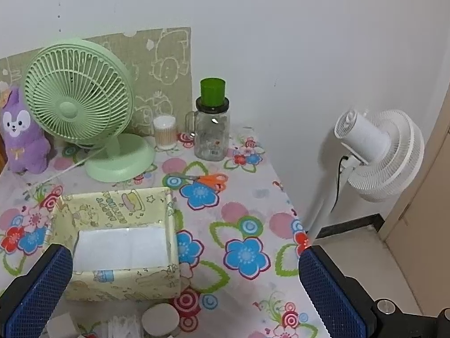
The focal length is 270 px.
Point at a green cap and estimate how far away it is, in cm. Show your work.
Location: (212, 86)
Endpoints: (212, 77), (212, 107)
Apparent span = 107 - 77 = 30 px
True span: about 6.4 cm
Depth = focal length * true span / apparent span = 270 * 6.4 / 30 = 57.6 cm
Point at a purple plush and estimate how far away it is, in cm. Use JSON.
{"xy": [27, 144], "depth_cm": 60.4}
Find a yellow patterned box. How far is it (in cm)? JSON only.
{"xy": [118, 234], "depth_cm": 48.8}
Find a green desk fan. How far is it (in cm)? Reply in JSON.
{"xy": [79, 96], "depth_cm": 42.3}
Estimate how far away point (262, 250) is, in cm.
45.9
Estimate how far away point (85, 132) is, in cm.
48.5
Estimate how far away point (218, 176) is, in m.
0.613
